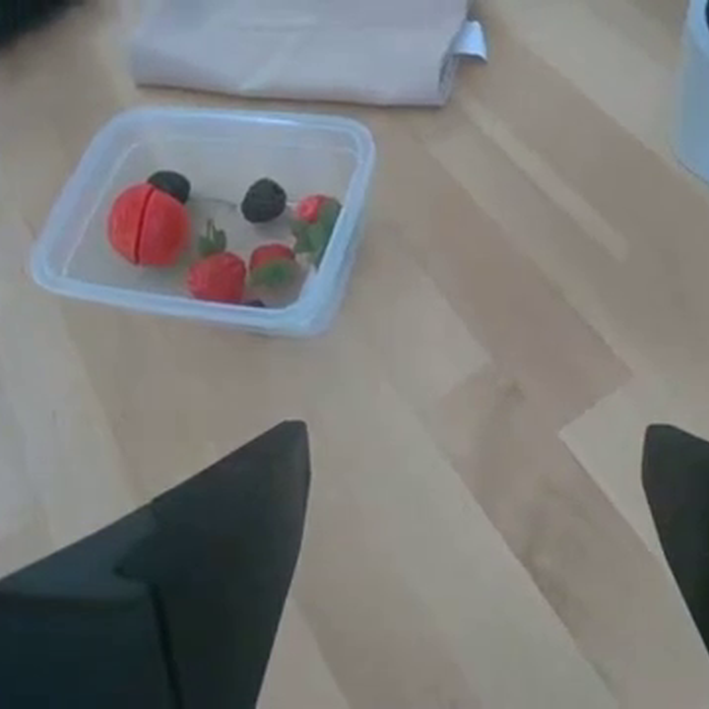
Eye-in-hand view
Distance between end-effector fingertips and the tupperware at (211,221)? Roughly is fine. 30 cm from the fingertips.
